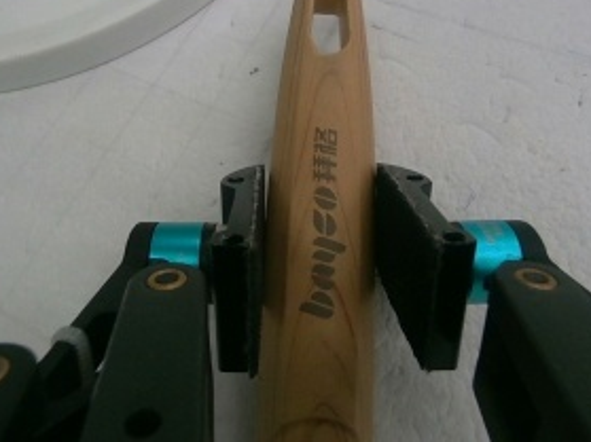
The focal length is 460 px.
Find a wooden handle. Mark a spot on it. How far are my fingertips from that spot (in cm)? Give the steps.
Where the fingertips would meet: at (309, 214), depth ~ 11.2 cm
Wooden handle: at (318, 178), depth ~ 8.4 cm
Forward = object depth - fingertip depth = 8.4 - 11.2 = -2.8 cm
Right of the fingertips ~ 0.0 cm
Down from the fingertips ~ -0.8 cm
Distance = sqrt(forward**2 + right**2 + down**2) = sqrt((-2.8)**2 + 0.0**2 + (-0.8)**2) = 2.9 cm
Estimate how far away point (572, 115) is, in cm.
12.1
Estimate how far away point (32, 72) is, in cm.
13.1
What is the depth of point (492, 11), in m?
0.137
